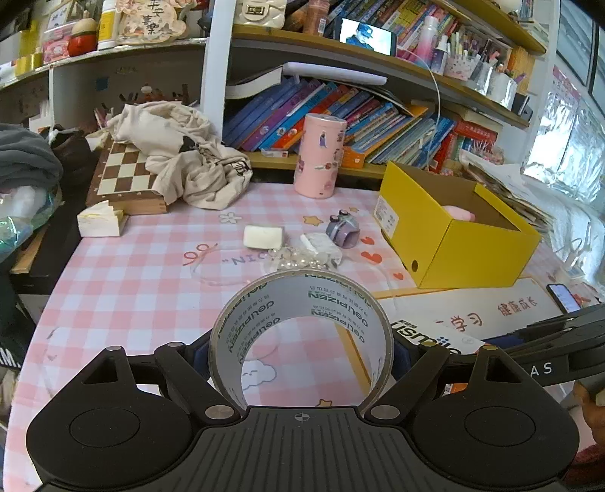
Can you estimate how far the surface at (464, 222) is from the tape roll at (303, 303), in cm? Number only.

27.6

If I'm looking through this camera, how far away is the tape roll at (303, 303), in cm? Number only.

15.4

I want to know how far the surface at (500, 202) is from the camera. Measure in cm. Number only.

46.5

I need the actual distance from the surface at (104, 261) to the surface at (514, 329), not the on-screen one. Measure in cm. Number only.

62.1

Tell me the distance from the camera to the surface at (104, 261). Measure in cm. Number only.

32.6

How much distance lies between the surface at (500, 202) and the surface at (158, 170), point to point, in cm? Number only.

63.9

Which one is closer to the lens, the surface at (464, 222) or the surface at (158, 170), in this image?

surface at (464, 222)

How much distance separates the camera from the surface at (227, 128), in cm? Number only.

58.2

